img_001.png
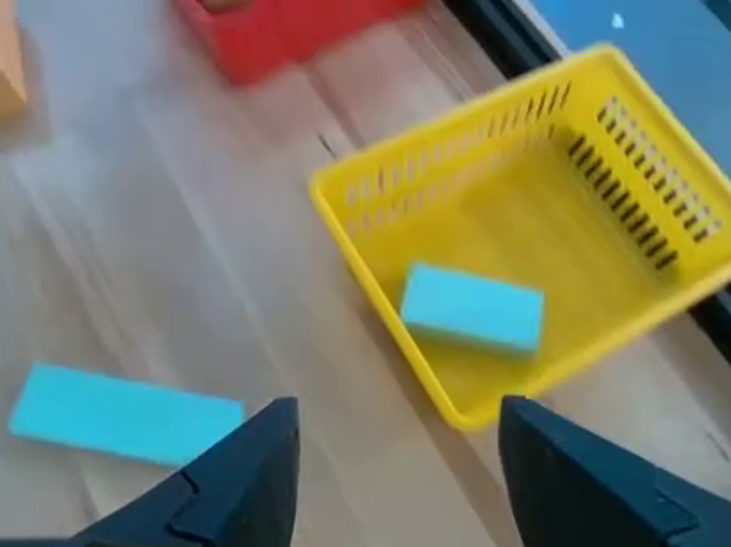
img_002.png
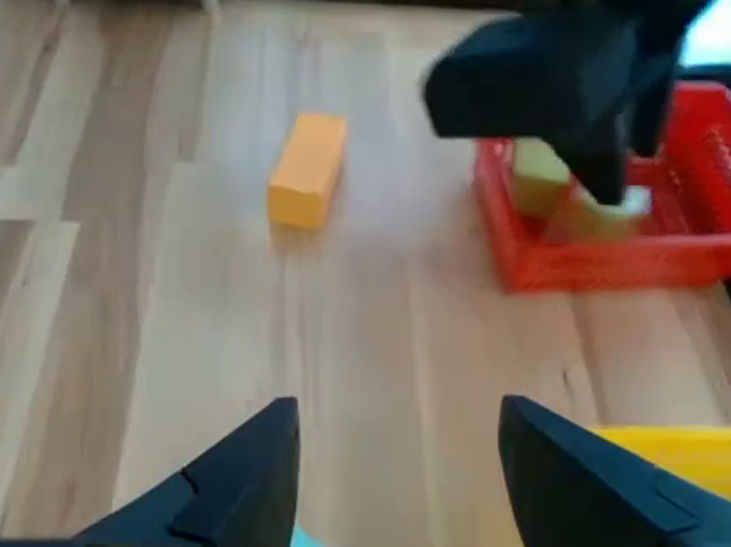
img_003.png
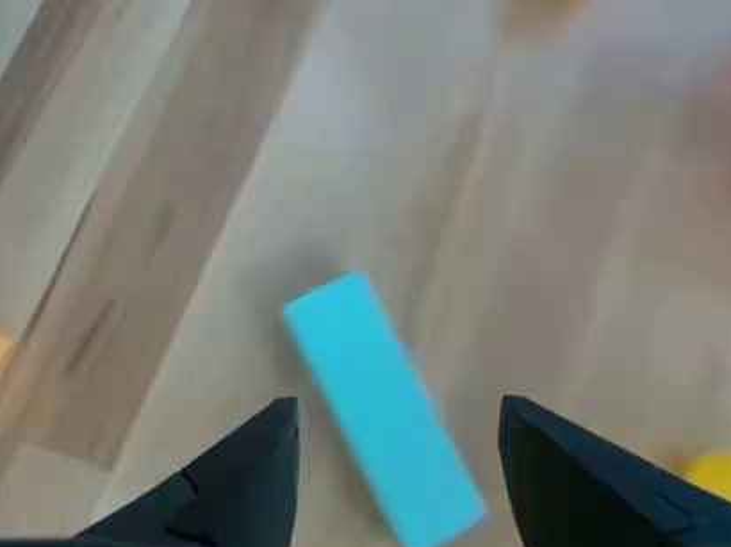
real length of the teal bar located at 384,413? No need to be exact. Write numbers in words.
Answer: nine centimetres
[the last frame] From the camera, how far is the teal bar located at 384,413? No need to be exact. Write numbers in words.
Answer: eighteen centimetres
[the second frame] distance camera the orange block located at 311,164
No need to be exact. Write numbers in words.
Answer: thirty-one centimetres
